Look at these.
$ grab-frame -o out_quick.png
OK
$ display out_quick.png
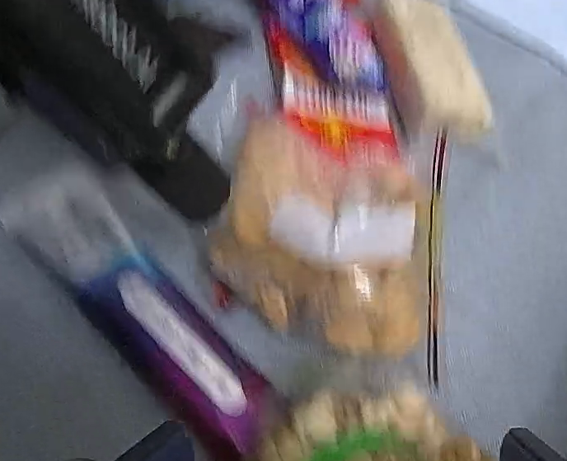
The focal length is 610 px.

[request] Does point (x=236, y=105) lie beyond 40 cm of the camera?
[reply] No
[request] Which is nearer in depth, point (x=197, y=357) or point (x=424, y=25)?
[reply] point (x=197, y=357)
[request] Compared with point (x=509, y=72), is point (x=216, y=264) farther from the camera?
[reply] No
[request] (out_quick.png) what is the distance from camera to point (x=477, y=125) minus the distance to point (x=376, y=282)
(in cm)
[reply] 8.8
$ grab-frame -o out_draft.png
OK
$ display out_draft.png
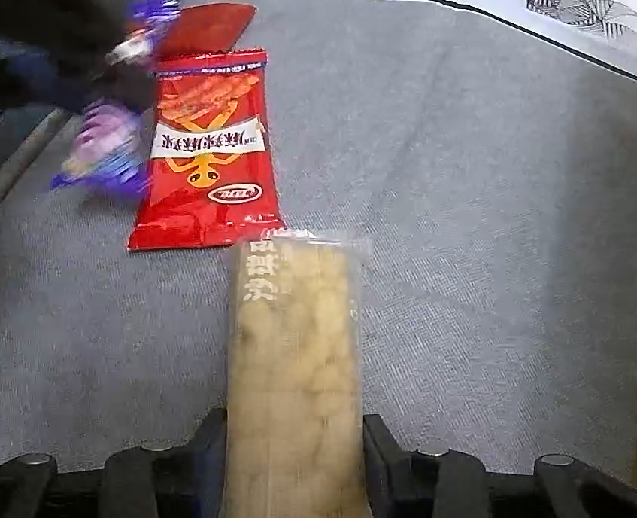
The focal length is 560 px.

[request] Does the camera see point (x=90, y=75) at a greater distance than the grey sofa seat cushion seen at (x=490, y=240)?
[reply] No
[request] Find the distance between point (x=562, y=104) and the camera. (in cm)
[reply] 28.9
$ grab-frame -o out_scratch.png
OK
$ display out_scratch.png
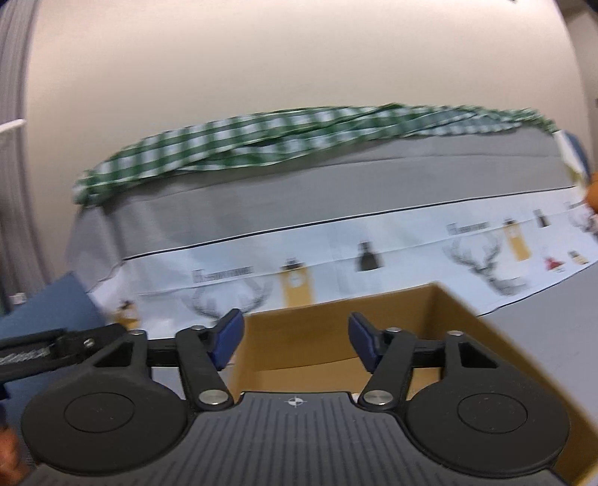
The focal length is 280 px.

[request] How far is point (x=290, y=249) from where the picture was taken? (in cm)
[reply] 61.9
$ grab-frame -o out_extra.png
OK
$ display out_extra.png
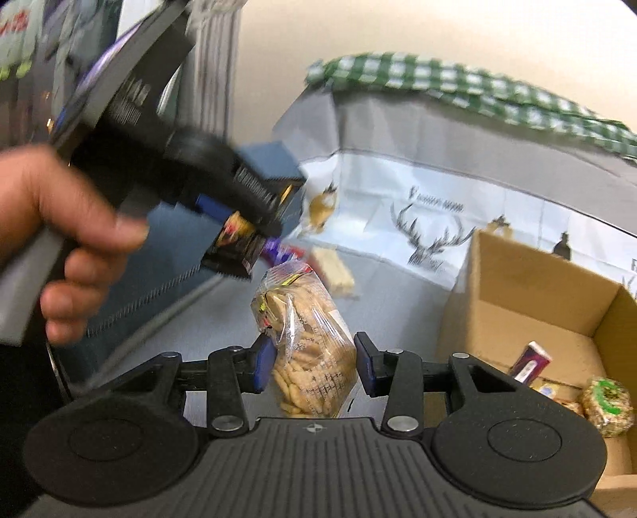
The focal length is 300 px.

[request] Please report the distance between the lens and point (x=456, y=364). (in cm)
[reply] 8.2
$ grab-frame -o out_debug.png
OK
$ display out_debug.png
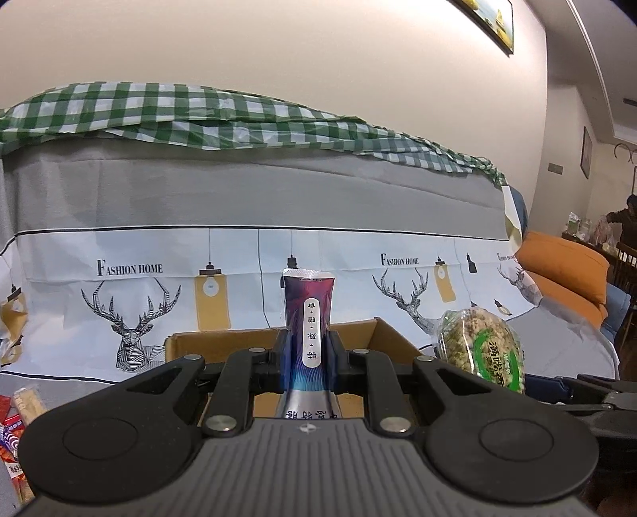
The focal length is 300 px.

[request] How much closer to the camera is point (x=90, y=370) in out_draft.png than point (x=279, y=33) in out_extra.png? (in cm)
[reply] 58.3
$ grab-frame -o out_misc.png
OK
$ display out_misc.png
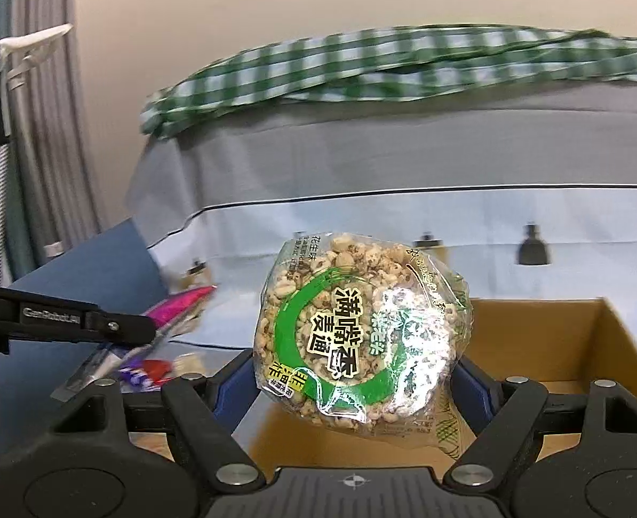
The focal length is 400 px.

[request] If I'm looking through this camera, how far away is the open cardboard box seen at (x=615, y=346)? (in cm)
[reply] 28.4
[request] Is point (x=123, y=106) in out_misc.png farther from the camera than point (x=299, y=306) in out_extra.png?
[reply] Yes
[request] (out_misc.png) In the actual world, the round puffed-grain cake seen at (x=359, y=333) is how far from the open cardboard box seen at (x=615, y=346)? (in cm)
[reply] 30.5
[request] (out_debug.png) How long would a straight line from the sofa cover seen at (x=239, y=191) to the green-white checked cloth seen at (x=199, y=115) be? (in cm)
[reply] 17.2
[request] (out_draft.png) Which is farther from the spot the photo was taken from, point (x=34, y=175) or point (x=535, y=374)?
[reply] point (x=34, y=175)
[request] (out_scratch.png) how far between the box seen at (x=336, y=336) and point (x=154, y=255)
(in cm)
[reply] 44.4
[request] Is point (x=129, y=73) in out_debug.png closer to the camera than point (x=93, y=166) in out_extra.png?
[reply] No
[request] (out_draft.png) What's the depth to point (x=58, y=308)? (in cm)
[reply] 22.2
